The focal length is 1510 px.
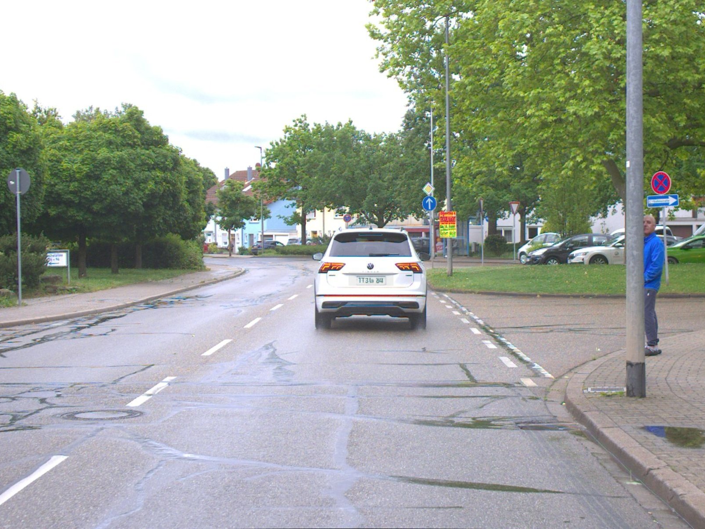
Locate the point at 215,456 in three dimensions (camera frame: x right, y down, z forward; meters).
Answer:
(-0.96, 1.34, 10.60)

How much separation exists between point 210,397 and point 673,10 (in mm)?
26717

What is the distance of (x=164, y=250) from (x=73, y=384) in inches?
2082

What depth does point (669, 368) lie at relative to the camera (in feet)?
53.7

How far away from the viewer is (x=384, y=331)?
78.2ft

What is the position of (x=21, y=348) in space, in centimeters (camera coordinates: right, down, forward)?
(-455, 116, 2077)

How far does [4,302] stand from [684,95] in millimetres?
20646

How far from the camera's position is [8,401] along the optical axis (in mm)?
14003

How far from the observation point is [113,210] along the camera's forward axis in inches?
1979

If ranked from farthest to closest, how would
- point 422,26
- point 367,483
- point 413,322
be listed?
point 422,26, point 413,322, point 367,483

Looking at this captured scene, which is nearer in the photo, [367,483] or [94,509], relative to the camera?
[94,509]

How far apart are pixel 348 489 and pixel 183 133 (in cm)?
4429

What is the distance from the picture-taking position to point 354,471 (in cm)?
988

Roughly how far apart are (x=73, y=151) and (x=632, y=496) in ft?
139

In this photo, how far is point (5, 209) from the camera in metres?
42.5

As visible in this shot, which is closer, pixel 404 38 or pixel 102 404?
pixel 102 404

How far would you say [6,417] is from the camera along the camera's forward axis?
42.0ft

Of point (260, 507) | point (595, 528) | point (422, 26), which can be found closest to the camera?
point (595, 528)

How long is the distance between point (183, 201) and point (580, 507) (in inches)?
1749

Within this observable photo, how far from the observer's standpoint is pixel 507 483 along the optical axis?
9529mm

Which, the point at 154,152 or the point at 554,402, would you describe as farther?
the point at 154,152

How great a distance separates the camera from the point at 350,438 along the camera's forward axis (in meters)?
11.5

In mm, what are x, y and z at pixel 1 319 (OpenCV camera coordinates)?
(-6539, 1016, 28159)
